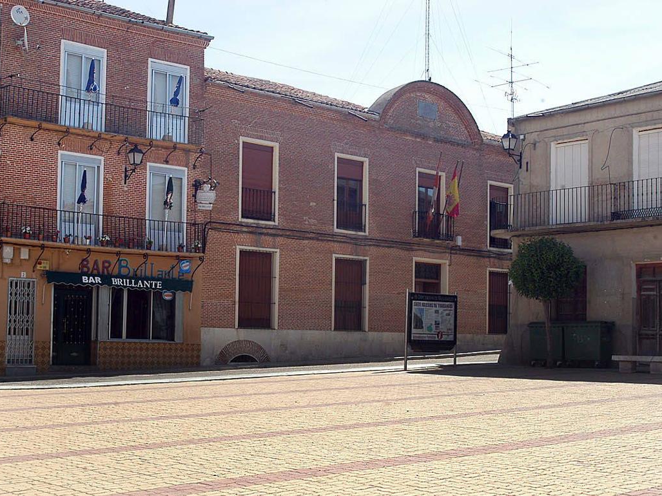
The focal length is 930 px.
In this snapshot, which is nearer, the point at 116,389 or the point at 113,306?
the point at 116,389

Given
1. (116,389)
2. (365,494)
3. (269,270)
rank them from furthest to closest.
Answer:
(269,270)
(116,389)
(365,494)

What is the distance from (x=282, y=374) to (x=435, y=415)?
9256 millimetres

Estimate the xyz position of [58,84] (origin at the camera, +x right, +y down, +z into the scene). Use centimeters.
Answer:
(-734, -442, 2496)

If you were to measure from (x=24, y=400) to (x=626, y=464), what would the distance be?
10.6 meters

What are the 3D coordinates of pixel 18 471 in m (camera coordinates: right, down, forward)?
(-2.78, 1.99, 8.23)

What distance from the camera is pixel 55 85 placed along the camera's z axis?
2490cm

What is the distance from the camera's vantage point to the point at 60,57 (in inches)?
986

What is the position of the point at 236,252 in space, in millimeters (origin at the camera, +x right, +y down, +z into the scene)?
(-2810, 125, 27741)

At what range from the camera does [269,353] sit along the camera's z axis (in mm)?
28156

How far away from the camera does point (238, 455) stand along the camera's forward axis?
922 centimetres

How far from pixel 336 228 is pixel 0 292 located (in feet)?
36.2

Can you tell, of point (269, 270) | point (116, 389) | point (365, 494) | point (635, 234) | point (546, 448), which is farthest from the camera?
point (269, 270)

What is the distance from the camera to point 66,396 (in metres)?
16.6

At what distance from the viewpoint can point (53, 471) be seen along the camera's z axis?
827 cm

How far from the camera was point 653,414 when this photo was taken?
497 inches

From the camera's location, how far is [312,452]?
30.7 feet

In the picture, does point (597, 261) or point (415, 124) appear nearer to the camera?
point (597, 261)

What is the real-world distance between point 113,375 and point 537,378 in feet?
33.7

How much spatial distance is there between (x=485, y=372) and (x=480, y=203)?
1380cm

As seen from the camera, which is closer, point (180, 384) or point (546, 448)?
point (546, 448)

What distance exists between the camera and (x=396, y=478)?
26.0ft

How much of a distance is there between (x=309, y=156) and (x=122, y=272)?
7.50 m
